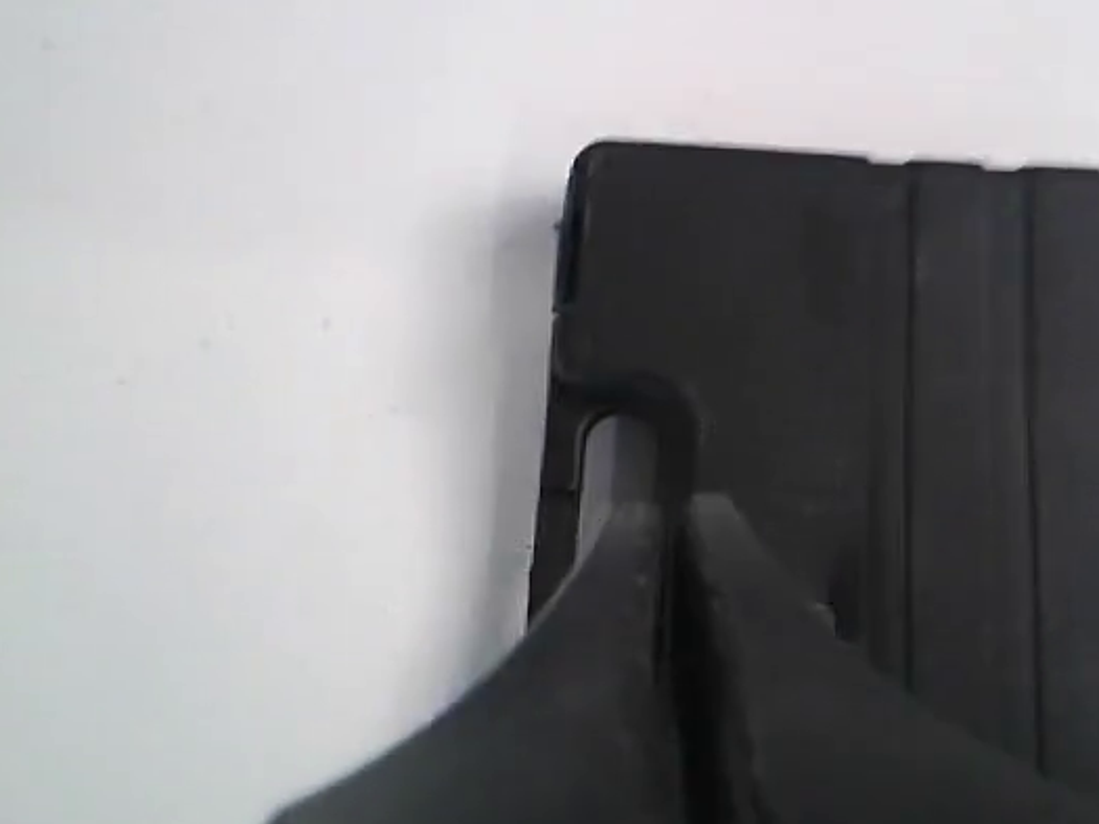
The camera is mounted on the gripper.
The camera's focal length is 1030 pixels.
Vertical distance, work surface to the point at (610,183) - 59 mm
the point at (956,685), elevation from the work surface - 64 mm
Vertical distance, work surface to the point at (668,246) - 59 mm
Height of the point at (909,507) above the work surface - 62 mm
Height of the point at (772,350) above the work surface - 60 mm
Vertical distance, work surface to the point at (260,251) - 0 mm
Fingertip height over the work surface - 249 mm
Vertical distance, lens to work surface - 372 mm
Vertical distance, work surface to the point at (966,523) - 61 mm
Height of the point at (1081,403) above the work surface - 58 mm
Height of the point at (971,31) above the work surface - 0 mm
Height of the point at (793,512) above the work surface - 65 mm
